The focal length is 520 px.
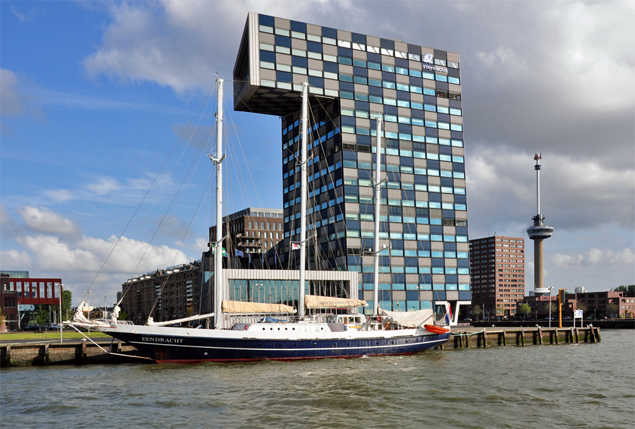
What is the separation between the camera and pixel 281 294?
75625mm

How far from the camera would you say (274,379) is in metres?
36.1

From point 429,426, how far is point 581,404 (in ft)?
35.4

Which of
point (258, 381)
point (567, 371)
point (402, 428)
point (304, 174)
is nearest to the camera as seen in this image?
point (402, 428)

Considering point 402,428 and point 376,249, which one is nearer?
point 402,428

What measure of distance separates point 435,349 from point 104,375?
35932mm

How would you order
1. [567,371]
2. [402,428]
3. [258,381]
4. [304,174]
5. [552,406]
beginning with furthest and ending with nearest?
[304,174] > [567,371] > [258,381] > [552,406] > [402,428]

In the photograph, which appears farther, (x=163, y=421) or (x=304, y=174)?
(x=304, y=174)

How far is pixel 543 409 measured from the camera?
27875 millimetres

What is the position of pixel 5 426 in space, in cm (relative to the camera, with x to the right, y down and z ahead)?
(-1515, 1031, 2517)

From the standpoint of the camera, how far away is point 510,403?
96.2ft

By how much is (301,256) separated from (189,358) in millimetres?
15133

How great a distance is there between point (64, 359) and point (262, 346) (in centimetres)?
1785

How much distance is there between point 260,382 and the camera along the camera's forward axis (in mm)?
34781

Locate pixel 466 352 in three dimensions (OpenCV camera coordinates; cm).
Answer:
(1622, 1506, 5662)

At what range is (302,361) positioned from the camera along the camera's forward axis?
151ft

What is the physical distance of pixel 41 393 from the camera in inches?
1272

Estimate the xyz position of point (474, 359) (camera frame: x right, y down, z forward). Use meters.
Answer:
(15.03, 13.85, 49.59)

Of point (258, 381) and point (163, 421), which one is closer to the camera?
point (163, 421)

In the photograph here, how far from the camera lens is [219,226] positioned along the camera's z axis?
1809 inches

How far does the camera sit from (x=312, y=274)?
255ft

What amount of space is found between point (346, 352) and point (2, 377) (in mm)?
27855

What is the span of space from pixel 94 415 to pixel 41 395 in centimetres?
722
